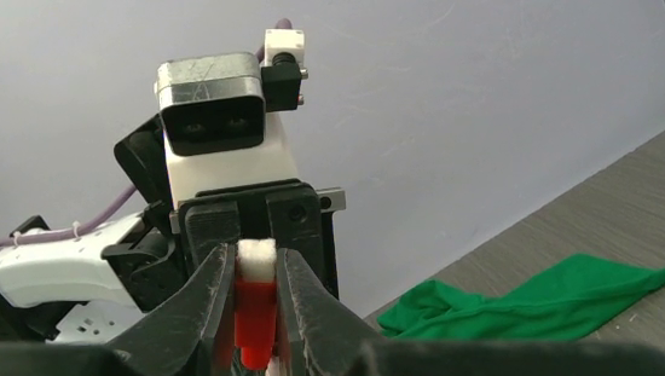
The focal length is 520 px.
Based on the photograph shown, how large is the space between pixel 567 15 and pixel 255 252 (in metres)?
0.775

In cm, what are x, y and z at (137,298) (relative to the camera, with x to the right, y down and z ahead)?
(-13.6, 7.7, 34.8)

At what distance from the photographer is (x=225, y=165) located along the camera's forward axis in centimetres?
23.2

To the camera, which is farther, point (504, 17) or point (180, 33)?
point (504, 17)

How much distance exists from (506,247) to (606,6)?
14.43 inches

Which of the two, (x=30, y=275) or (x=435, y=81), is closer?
(x=30, y=275)

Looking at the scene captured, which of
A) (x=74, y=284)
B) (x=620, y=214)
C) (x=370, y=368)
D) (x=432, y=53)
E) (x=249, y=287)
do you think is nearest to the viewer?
(x=370, y=368)

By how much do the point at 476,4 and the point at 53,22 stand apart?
1.836ft

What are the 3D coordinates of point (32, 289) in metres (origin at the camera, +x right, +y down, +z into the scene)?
(-0.263, 0.089, 0.426)

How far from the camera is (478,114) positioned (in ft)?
2.594

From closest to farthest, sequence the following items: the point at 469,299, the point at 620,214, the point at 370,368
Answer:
the point at 370,368
the point at 469,299
the point at 620,214

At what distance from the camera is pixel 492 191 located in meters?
0.831

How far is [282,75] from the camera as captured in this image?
0.222 meters

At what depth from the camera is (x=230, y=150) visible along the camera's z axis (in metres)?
0.231

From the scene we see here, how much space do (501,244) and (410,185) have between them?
14.9 centimetres

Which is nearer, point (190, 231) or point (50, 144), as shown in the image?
point (190, 231)

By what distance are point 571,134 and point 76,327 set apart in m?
0.730

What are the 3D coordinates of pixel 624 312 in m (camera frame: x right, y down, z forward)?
(0.291, 0.126, 0.563)

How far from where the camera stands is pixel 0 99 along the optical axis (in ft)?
2.084

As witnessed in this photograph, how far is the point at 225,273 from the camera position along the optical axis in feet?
0.381

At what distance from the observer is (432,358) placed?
3.5cm

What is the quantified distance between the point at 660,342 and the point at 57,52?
0.736 metres

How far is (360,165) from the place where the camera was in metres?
0.773
